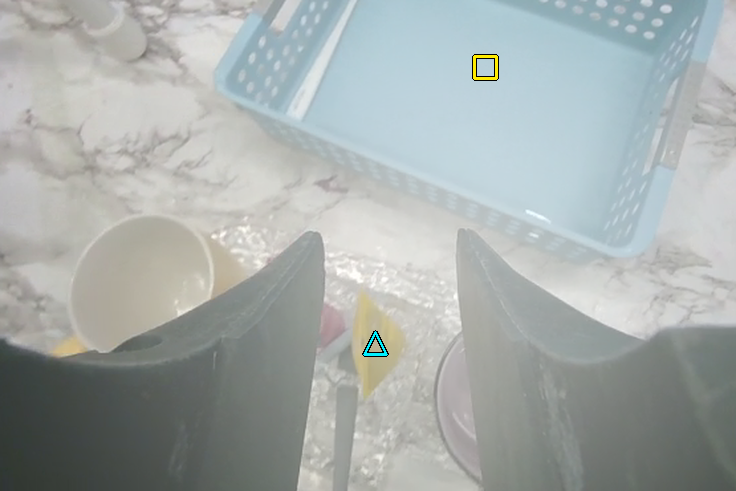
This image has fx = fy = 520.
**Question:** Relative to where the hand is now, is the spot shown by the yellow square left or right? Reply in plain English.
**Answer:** In the photo, the spot shown by the yellow square is found to the right of the gripper.

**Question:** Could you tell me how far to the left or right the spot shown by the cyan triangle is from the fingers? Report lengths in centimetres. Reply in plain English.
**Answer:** Seen from the wrist camera, the spot shown by the cyan triangle is offset from the fingertips by 1.0 cm left.

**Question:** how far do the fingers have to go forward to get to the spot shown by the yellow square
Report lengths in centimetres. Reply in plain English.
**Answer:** Looking down the gripper's axis, the fingertips are behind the spot shown by the yellow square by 26.6 cm.

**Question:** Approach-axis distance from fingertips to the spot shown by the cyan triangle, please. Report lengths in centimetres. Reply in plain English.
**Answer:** In the pointing direction, the distance still to close between the jaws and the spot shown by the cyan triangle is 1.3 cm.

